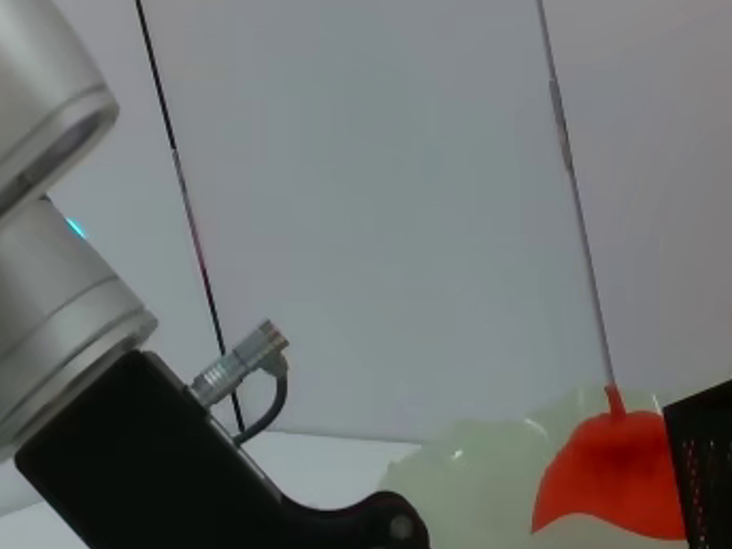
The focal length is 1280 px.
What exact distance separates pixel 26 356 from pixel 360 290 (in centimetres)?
59.2

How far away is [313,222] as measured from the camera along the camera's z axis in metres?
0.890

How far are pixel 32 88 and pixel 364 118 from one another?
58.2 centimetres

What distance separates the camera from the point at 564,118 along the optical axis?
2.288ft

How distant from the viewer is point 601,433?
519 millimetres

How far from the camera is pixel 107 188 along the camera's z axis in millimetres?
962

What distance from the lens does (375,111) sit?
0.814 m

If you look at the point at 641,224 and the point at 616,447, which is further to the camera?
the point at 641,224

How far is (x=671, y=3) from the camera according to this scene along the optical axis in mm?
629

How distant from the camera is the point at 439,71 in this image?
29.99 inches

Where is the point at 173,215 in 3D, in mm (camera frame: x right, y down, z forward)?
(-149, -45, 994)

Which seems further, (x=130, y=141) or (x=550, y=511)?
(x=130, y=141)

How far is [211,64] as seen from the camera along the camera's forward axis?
3.075ft

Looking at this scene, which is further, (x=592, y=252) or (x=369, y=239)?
(x=369, y=239)

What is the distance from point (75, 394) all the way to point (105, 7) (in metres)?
0.726

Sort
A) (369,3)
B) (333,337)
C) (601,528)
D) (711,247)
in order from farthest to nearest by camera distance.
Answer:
(333,337) → (369,3) → (711,247) → (601,528)

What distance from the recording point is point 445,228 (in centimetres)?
78.9

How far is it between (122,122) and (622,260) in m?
0.438

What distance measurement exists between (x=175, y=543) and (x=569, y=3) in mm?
461

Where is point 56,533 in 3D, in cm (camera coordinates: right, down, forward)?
(-20.0, 16.7, 82.3)

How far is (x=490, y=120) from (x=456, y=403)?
0.189 meters

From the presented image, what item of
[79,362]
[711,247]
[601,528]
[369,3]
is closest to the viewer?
[79,362]

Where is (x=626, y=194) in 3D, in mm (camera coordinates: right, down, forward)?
(135, -41, 677)
